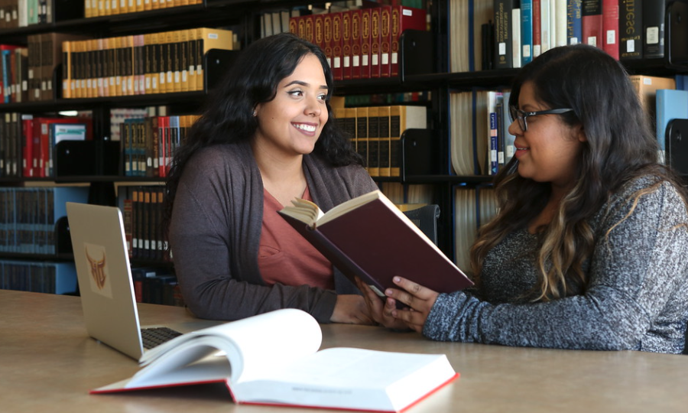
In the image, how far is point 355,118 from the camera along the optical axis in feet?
10.2

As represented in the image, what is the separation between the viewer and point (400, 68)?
291 centimetres

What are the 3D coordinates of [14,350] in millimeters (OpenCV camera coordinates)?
(-559, 244, 1358)

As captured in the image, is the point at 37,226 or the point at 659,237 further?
the point at 37,226

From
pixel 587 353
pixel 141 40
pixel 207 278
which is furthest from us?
pixel 141 40

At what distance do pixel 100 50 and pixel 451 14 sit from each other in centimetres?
178

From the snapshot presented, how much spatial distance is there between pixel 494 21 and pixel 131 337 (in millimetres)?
1897

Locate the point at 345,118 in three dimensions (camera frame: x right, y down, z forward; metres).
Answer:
(0.00, -0.35, 3.13)

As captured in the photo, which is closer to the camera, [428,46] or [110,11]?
[428,46]

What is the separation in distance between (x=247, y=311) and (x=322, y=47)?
69.0 inches

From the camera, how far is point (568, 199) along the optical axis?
146cm

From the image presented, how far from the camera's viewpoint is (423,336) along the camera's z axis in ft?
4.70

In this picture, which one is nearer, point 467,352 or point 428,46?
point 467,352

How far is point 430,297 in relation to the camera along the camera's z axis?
1410 millimetres

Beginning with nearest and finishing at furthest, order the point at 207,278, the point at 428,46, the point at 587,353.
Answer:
the point at 587,353
the point at 207,278
the point at 428,46

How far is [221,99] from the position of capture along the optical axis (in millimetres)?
1987

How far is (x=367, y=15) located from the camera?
3.05 meters

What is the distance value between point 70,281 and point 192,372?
320cm

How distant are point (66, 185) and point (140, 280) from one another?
735 millimetres

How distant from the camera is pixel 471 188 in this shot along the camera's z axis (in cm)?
295

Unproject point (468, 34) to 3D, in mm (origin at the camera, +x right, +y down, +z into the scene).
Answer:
(448, -617, 2873)

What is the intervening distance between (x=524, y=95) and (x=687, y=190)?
468 mm

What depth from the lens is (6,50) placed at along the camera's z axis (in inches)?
165
